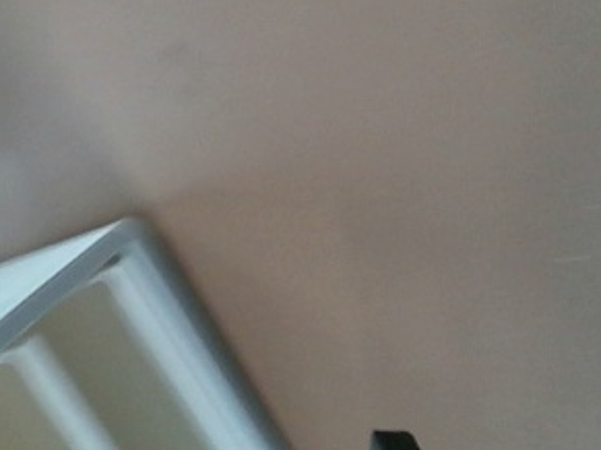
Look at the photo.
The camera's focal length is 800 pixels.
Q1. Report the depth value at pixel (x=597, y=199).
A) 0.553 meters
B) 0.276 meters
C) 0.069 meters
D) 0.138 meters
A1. B

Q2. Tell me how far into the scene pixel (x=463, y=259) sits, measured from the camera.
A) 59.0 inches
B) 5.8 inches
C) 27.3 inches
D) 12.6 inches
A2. D

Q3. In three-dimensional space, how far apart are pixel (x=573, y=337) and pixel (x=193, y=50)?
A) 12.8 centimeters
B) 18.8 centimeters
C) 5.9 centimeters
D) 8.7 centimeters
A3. B

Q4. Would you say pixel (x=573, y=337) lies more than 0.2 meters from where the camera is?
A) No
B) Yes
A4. B

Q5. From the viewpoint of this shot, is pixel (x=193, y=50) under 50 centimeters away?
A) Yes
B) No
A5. A

